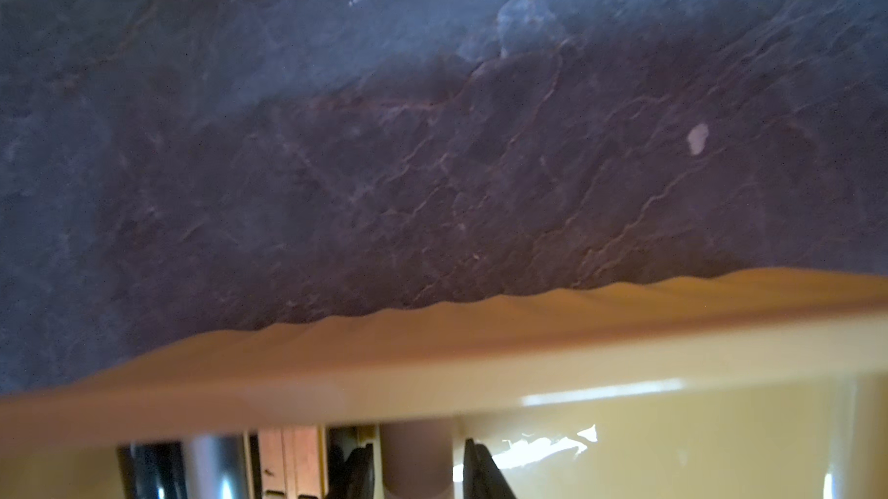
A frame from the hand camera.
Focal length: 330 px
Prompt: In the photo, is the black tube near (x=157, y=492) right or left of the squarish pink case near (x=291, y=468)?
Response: left

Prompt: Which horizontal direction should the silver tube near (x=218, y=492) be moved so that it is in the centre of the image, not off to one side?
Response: right

